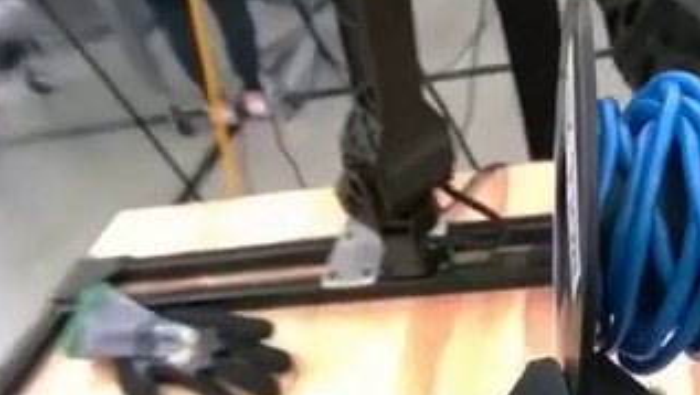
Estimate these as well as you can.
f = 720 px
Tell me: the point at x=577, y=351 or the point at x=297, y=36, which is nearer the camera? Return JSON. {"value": "point at x=577, y=351"}
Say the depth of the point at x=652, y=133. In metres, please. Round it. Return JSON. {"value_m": 0.11}
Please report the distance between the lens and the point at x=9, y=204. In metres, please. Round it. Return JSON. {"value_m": 2.90}
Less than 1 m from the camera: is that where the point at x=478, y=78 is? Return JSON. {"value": false}
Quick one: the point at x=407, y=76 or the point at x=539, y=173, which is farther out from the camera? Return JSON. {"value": "point at x=539, y=173"}
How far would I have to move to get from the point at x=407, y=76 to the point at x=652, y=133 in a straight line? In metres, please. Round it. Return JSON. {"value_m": 0.39}
